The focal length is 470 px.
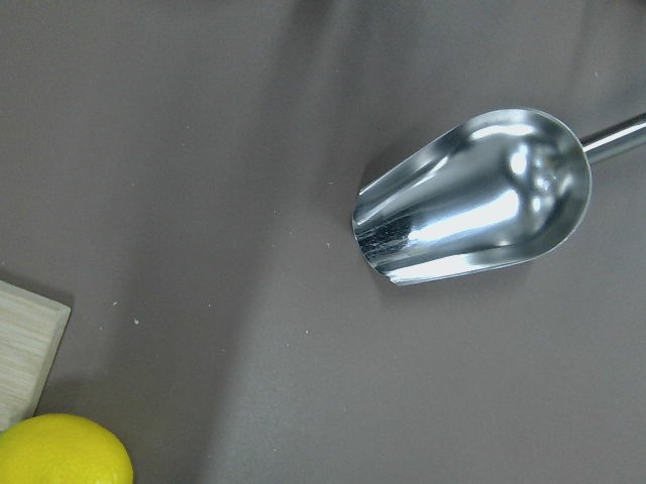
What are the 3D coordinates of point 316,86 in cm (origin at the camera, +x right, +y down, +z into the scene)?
(-0.5, -10.6, 32.1)

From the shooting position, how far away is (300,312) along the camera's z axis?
0.325m

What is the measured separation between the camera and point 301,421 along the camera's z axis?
1.071ft

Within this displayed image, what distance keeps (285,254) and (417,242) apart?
0.091 meters

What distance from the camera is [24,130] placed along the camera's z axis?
0.317 metres

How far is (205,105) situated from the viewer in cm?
32.0

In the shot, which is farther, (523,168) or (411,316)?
(411,316)

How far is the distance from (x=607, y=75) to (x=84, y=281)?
39.1 cm

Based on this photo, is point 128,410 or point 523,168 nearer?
point 523,168

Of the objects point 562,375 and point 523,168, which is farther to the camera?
point 562,375

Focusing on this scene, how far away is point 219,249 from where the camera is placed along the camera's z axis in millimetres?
323

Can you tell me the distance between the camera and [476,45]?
323 mm

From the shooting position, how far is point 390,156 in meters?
0.324

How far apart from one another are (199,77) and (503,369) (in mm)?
294

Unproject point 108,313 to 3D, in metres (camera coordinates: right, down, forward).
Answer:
(-0.149, 0.050, 0.321)

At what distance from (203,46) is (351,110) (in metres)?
0.110

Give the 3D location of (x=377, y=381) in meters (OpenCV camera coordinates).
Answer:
(0.037, 0.099, 0.328)

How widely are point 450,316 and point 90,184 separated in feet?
0.871

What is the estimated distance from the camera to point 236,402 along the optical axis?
0.325 m

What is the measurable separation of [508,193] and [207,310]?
217mm

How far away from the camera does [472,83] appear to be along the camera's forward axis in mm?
324
